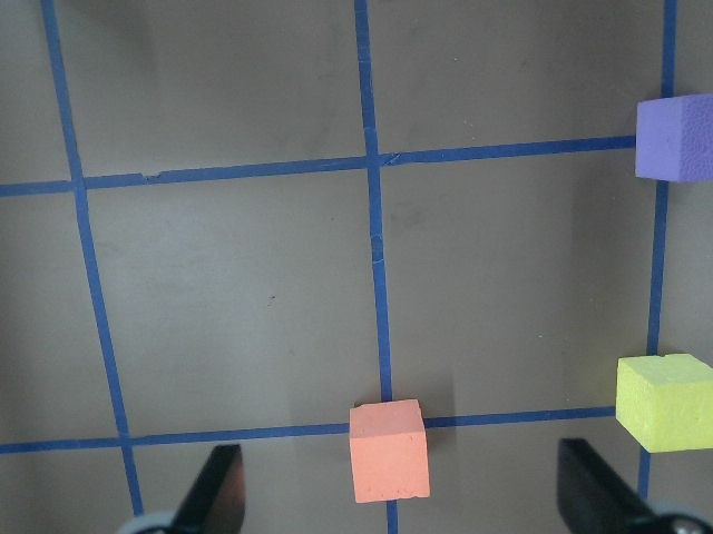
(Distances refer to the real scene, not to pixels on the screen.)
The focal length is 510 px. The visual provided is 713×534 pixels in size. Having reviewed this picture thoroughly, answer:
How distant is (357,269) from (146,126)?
20.8 centimetres

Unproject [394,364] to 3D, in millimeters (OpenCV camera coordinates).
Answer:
(28, 91, 462)

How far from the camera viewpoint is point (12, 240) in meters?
0.436

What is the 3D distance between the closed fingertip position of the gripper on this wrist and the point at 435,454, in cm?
34.8

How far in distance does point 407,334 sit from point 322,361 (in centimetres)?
8.0

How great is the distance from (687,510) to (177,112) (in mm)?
594

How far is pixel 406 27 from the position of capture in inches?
15.73

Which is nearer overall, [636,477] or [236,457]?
[236,457]

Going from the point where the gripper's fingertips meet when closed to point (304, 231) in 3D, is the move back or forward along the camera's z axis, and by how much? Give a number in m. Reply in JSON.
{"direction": "forward", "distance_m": 0.276}

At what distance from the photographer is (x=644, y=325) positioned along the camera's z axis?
0.453 metres

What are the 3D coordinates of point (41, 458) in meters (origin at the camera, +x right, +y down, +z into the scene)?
(-0.304, 0.185, 0.484)

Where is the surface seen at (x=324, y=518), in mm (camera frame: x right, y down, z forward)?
(-37, 248, 498)

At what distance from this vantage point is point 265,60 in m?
0.405

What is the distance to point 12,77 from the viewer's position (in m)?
0.406

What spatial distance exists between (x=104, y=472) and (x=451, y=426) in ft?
1.089

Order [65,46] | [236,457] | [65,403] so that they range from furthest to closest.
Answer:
[65,403]
[65,46]
[236,457]

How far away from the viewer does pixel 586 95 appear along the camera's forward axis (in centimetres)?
41.1

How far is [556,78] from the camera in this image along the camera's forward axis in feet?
1.338

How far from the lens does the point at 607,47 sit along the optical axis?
1.320 ft

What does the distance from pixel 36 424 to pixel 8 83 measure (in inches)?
11.88

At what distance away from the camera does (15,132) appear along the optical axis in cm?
41.6

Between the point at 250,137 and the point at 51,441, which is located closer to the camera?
the point at 250,137

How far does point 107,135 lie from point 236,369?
0.742 ft

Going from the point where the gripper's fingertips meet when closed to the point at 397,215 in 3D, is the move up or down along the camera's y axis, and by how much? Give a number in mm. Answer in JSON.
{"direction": "up", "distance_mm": 101}

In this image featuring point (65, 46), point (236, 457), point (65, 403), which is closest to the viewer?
point (236, 457)

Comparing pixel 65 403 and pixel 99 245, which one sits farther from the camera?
pixel 65 403

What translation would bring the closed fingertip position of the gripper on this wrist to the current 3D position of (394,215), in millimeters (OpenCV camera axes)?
(16, -101, 273)
